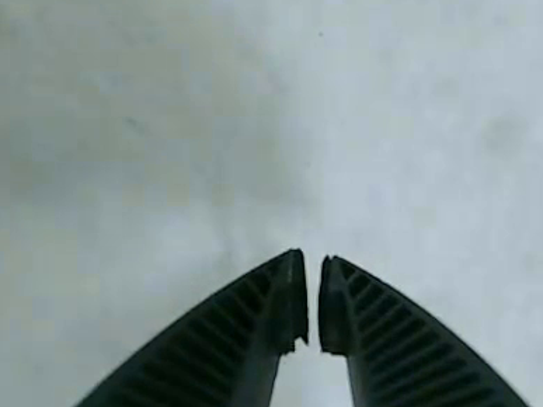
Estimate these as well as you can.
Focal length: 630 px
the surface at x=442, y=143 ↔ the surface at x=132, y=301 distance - 8.0 cm.
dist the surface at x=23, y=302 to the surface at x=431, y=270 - 9.5 cm.
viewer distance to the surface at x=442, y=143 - 12.9 cm.
